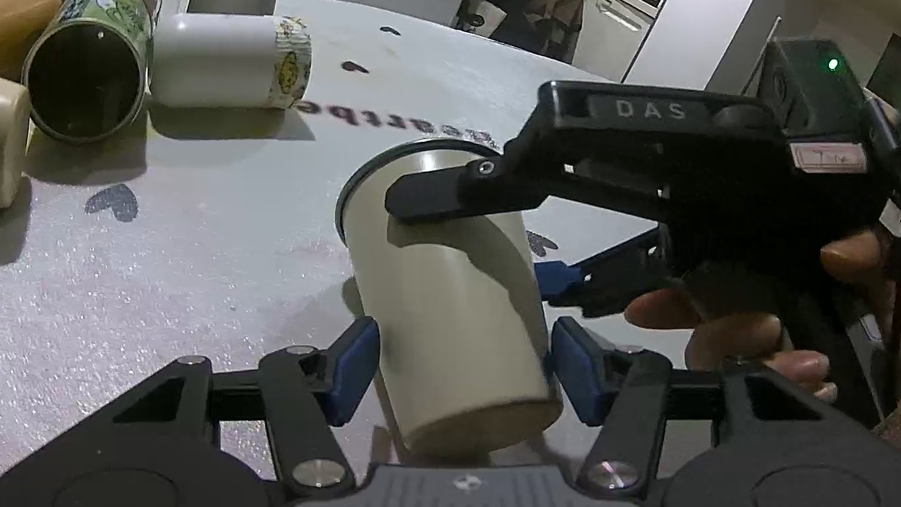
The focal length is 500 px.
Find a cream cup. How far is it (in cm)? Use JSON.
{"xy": [460, 293], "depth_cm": 14.7}
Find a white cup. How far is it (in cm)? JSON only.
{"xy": [226, 61], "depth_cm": 27.8}
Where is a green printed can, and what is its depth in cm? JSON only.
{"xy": [92, 65], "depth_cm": 23.0}
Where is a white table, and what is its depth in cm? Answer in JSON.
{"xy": [132, 279], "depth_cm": 17.9}
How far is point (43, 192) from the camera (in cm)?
18.6
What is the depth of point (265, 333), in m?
0.191
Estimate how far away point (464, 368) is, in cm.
13.6
